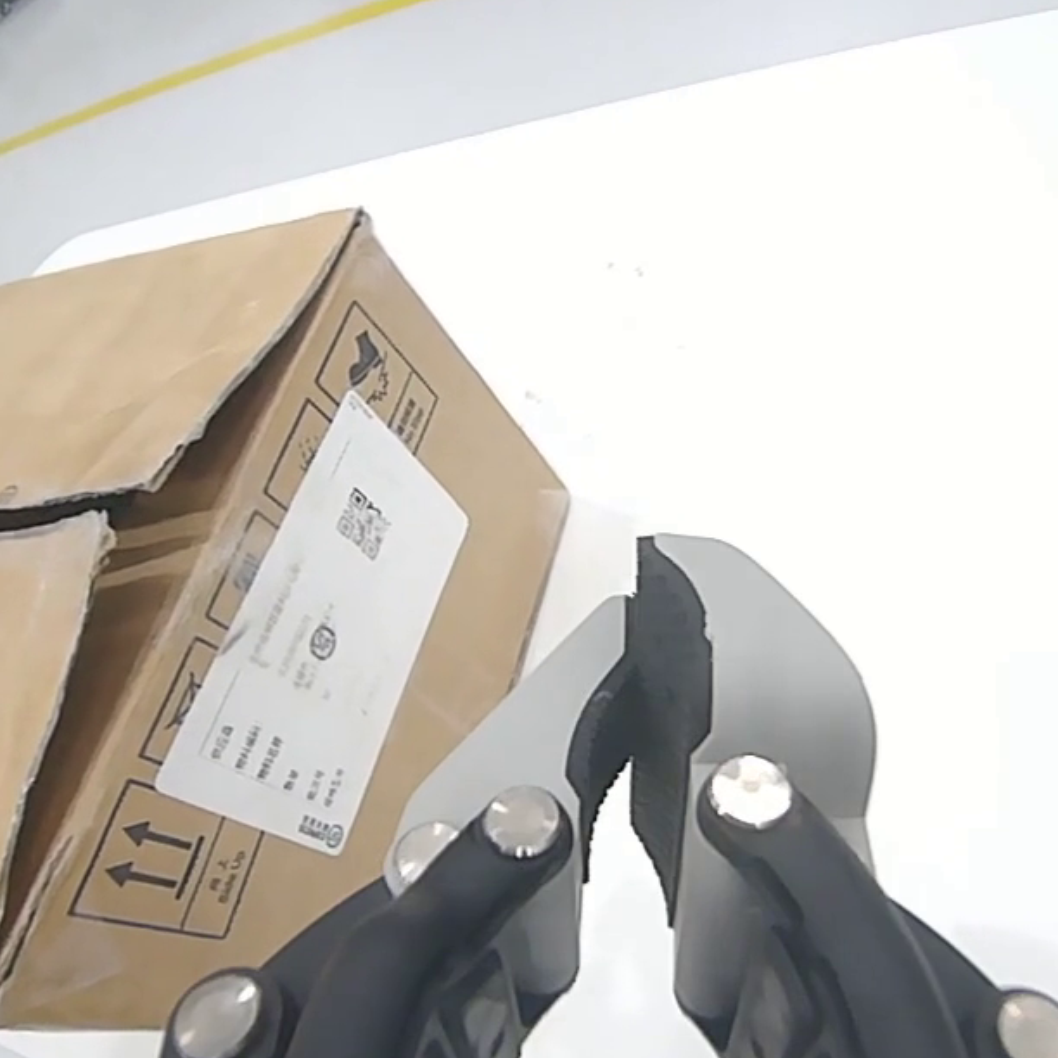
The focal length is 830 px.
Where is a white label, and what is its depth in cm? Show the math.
Location: (315, 624)
Endpoints: (245, 823), (404, 442)
Apparent size = √((404 - 245)² + (823 - 442)²) = 413 px
True size ≈ 13.0 cm
Depth = focal length × true size / apparent size = 830 × 13.0 / 413 = 26.1 cm
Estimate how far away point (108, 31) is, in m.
3.048
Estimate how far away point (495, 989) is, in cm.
7.9
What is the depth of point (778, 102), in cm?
47.1
